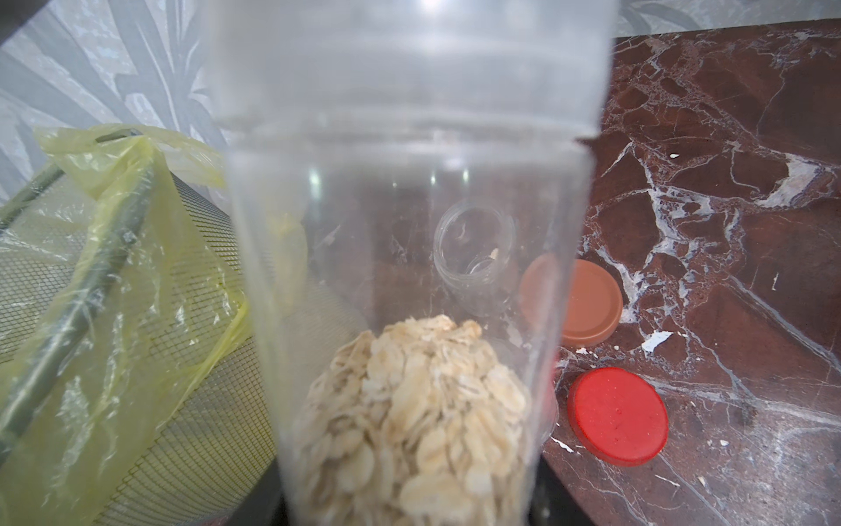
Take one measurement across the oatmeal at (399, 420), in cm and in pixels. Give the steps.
Actual span ~ 4.7 cm
Opposite edges: (298, 420), (527, 420)
Span in the image = 527 - 298 = 229 px
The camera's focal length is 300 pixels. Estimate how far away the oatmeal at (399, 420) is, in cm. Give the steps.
Depth = focal length * actual span / span in the image = 300 * 4.7 / 229 = 6.2 cm
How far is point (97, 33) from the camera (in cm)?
34.0
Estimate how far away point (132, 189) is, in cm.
13.8
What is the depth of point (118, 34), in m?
0.353
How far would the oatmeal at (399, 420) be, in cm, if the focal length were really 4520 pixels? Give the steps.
Depth = focal length * actual span / span in the image = 4520 * 4.7 / 229 = 92.8 cm
